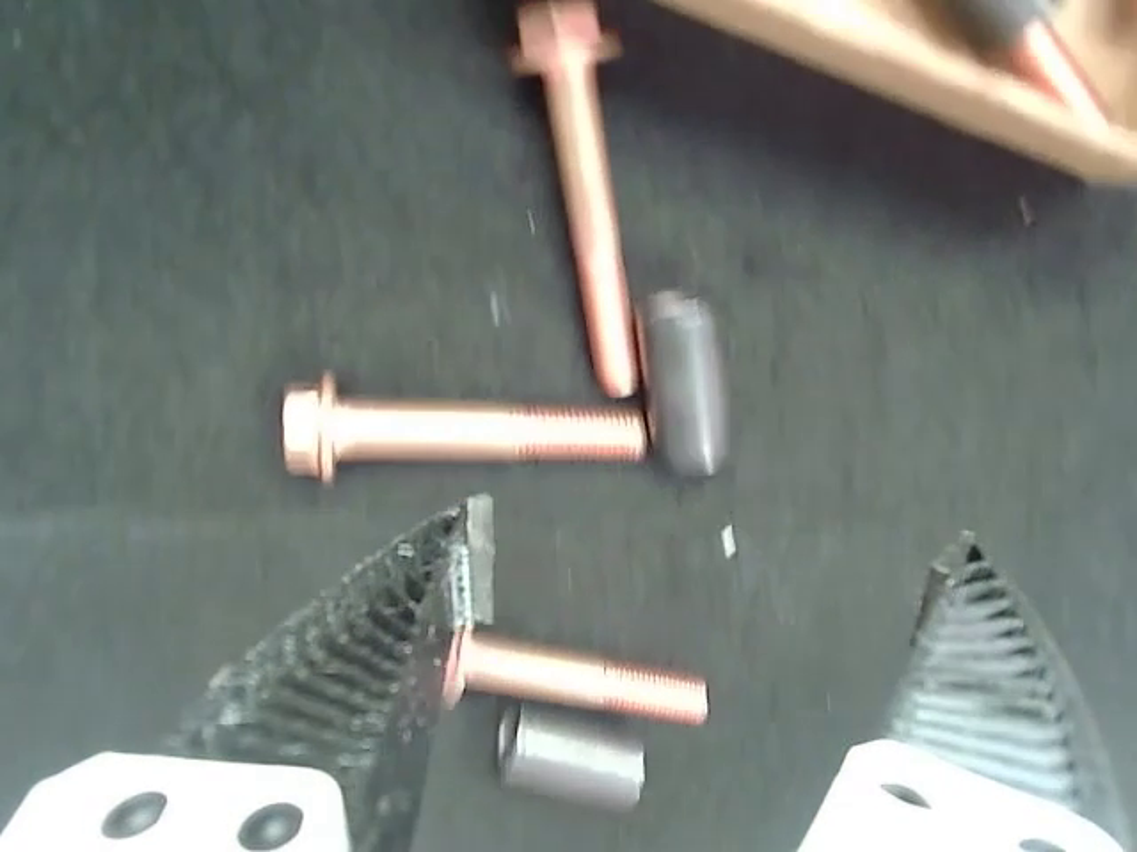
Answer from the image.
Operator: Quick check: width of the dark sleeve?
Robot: 1.4 cm
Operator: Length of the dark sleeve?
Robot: 3.5 cm
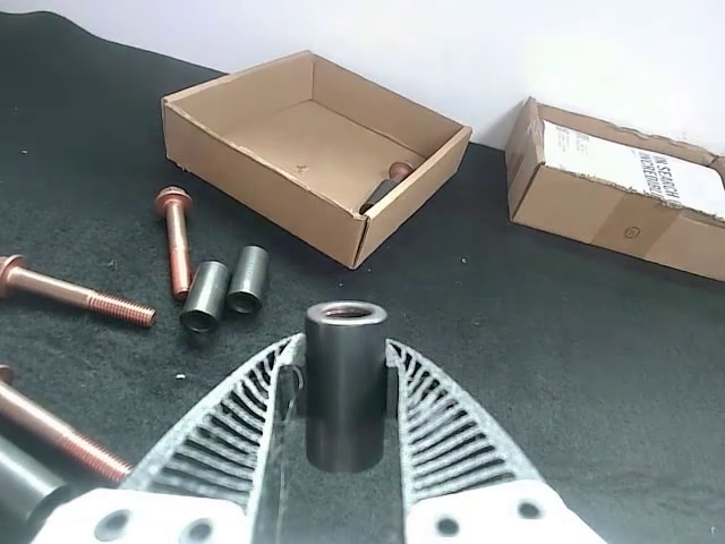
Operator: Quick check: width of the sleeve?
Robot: 2.0 cm
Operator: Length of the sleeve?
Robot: 4.0 cm
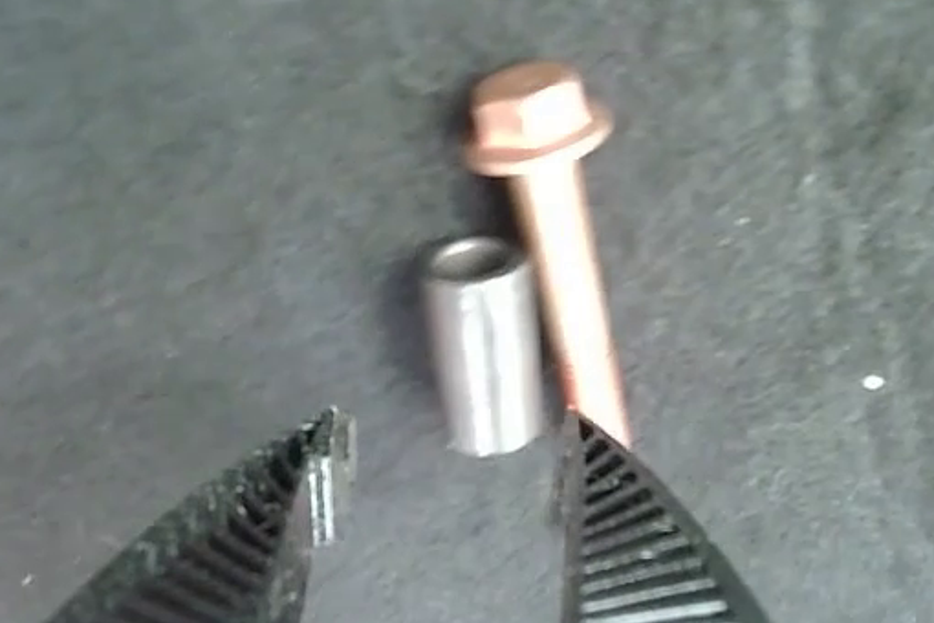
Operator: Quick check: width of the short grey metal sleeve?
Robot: 2.1 cm
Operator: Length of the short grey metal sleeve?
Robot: 4.4 cm
